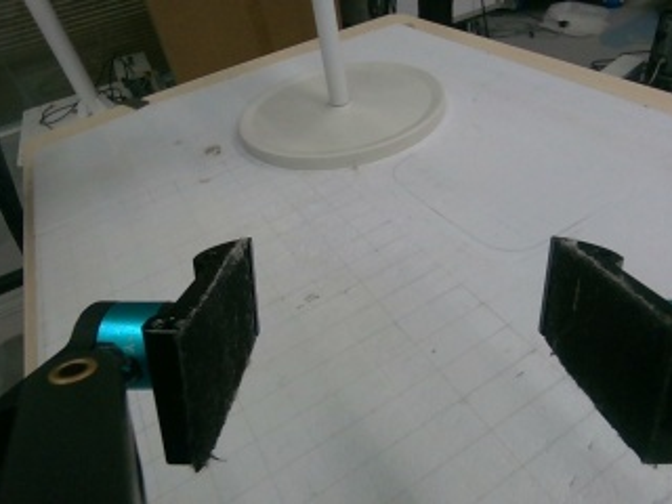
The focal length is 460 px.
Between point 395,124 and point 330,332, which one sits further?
point 395,124

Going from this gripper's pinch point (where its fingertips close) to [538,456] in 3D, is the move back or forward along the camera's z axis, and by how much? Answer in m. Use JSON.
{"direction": "forward", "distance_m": 0.081}

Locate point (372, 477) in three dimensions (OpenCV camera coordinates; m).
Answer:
(0.016, 0.099, 0.200)

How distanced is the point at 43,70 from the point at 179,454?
9.803ft

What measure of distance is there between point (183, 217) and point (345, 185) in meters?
0.13

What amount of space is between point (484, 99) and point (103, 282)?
37.3cm

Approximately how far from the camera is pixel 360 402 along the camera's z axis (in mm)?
228

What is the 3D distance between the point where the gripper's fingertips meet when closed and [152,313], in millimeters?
56

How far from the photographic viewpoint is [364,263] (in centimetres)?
30.1

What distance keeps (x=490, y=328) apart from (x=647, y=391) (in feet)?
0.60

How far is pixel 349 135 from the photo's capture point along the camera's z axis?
411mm

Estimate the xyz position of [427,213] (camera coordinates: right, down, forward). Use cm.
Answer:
(6.6, -2.8, 32.8)

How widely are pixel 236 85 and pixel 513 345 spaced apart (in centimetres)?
48.8

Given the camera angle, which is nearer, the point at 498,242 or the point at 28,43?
the point at 498,242

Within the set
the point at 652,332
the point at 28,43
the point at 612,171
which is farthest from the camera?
the point at 28,43

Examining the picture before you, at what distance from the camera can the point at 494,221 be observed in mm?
309

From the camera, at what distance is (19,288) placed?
1.41m

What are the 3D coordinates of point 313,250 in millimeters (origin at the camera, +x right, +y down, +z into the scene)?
(-15, -1, 318)

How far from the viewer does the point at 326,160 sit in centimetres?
38.9

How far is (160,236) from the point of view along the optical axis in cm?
36.4

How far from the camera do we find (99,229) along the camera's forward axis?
1.269ft

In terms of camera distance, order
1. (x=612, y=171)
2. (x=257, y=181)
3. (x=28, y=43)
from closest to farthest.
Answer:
(x=612, y=171) < (x=257, y=181) < (x=28, y=43)

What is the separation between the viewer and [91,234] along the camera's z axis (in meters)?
0.38

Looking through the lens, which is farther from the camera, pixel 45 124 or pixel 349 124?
pixel 45 124

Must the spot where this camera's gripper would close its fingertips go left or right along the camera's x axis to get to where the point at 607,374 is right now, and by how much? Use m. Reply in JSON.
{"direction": "right", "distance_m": 0.035}

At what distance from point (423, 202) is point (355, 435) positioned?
18.3cm

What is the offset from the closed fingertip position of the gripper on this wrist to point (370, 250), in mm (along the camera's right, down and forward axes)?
(11, -7, 196)
